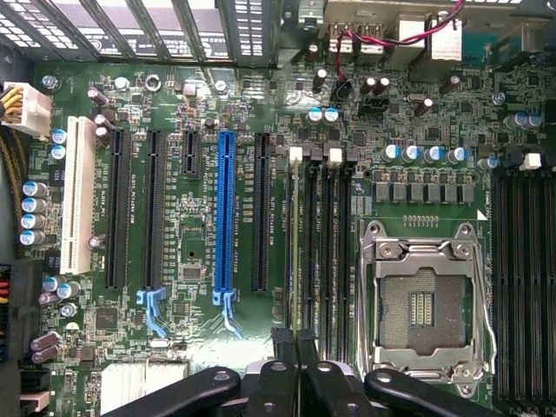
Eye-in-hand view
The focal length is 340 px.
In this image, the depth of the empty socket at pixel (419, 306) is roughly 0.203 m.
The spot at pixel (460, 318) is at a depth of 0.204 m.
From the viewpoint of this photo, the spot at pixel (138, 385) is 0.187 m away.
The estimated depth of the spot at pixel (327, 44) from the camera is 0.203 m.
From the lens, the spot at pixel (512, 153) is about 0.200 m away.
